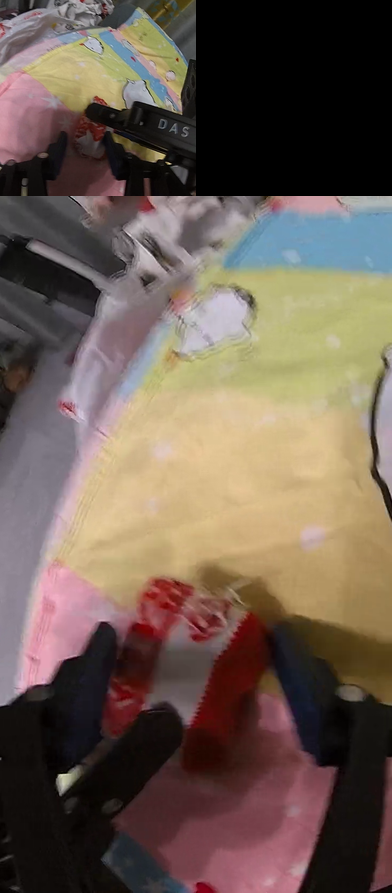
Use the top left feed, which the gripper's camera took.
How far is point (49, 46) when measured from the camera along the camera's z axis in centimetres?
17.7

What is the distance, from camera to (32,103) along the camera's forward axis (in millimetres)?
114

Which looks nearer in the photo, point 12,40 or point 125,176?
point 125,176

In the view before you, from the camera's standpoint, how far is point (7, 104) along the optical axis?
96mm

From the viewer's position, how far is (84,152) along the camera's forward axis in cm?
10.4

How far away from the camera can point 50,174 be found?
5.5 cm

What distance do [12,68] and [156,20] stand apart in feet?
3.362

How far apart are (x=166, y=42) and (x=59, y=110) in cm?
63.2

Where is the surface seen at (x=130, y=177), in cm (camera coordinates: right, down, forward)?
(2.1, 4.8, 5.5)

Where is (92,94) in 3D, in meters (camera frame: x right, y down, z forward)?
(-0.008, -0.005, 0.177)

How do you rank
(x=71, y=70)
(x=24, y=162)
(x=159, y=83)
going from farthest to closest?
(x=159, y=83) → (x=71, y=70) → (x=24, y=162)

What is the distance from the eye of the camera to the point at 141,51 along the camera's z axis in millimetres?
514

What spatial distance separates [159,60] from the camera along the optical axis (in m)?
0.525

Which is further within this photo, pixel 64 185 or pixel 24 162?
pixel 64 185

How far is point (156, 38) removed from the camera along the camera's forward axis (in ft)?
1.548

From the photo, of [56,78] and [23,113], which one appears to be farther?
[56,78]

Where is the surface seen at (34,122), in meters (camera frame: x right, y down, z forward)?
(-0.068, 0.026, 0.106)

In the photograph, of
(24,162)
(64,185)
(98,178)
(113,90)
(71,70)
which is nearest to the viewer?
(24,162)

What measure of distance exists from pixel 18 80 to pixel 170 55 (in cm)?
66.3

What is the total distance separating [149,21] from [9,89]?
64.0 centimetres

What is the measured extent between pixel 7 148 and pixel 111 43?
35.6cm

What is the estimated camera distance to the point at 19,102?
106 millimetres

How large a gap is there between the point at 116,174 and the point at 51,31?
1.614 ft
